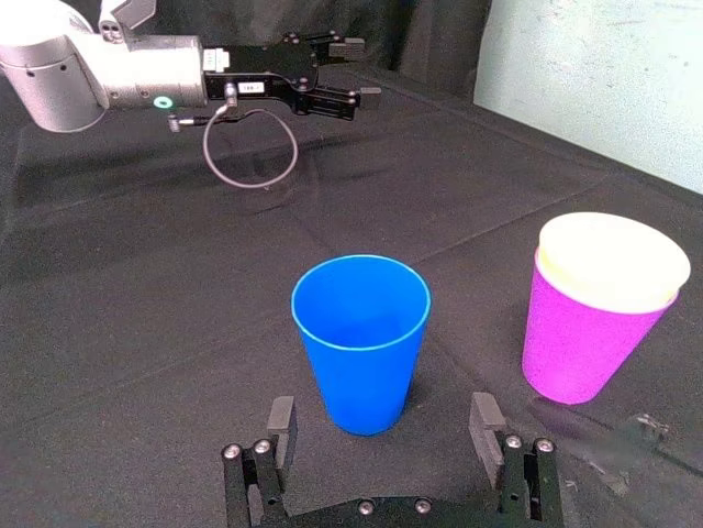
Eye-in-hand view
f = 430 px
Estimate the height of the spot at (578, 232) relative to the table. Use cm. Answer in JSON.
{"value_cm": 9.3}

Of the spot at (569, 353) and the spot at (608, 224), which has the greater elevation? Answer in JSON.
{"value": "spot at (608, 224)"}

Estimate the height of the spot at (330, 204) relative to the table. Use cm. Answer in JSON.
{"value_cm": 0.0}

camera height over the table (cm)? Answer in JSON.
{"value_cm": 21.7}

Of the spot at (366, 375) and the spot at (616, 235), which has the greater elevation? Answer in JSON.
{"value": "spot at (616, 235)"}

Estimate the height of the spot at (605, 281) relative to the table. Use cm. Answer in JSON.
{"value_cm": 9.1}

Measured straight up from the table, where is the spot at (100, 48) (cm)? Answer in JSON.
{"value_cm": 14.8}

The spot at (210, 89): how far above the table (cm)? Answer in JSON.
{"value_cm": 11.0}

